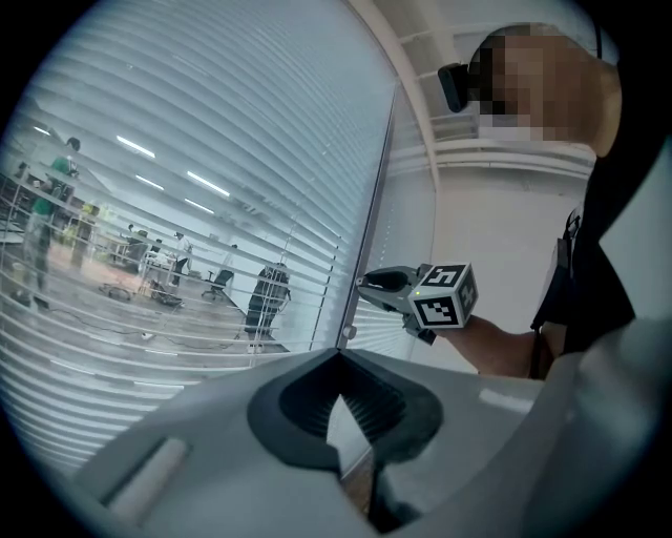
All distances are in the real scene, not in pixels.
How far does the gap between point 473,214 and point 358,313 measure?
5.586ft

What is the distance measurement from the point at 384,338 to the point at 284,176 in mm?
640

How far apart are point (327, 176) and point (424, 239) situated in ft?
3.28

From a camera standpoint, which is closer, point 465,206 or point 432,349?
point 432,349

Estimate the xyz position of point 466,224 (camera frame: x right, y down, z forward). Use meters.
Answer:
(1.269, -0.435, 1.272)

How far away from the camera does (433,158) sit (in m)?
1.24

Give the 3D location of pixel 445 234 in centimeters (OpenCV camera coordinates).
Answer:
(105.1, -32.8, 134.6)

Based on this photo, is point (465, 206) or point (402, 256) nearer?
point (402, 256)

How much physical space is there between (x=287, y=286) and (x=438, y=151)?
92.30 inches

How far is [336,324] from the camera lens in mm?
332

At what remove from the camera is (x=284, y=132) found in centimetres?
19.6

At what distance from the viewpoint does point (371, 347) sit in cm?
50.1

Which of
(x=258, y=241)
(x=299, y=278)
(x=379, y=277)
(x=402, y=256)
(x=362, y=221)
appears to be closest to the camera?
(x=258, y=241)

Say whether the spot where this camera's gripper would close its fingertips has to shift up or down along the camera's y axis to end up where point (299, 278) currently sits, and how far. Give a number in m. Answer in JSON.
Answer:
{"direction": "up", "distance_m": 0.036}

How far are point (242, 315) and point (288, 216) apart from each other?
0.521 feet

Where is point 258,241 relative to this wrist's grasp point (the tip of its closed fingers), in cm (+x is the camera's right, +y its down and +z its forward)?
(-11.4, -9.1, 9.0)

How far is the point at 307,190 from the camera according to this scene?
251 millimetres

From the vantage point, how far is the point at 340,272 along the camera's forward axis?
0.34m

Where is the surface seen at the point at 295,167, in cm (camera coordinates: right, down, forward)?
(-6.7, -16.3, 22.6)

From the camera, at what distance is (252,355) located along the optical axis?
0.667 feet

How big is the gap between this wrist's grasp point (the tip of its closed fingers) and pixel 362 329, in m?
0.35

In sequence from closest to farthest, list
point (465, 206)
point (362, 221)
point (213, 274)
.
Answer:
point (213, 274)
point (362, 221)
point (465, 206)

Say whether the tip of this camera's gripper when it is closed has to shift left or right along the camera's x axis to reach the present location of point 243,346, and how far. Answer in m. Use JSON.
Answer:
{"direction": "left", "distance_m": 0.143}

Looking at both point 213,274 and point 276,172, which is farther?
point 276,172

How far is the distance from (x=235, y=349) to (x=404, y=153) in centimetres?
91.6

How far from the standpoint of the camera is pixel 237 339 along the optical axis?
7.40 inches

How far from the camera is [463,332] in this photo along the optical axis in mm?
206
